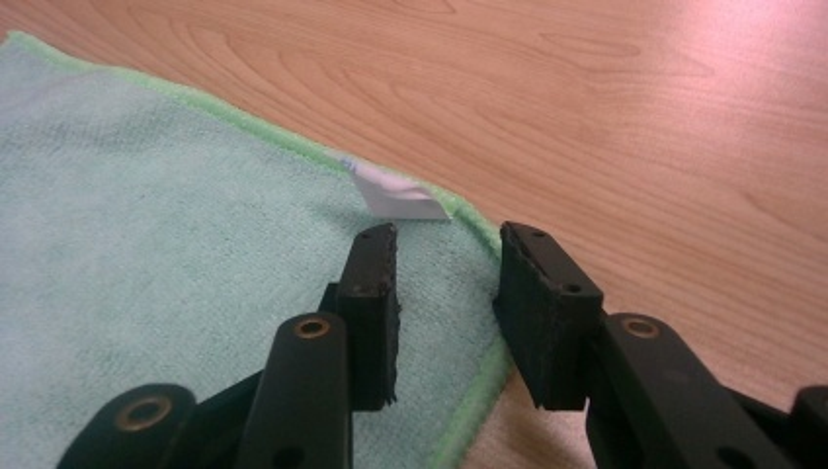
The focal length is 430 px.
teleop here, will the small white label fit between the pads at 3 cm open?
yes
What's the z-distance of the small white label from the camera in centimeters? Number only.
10.7
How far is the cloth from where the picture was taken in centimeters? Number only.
12.8
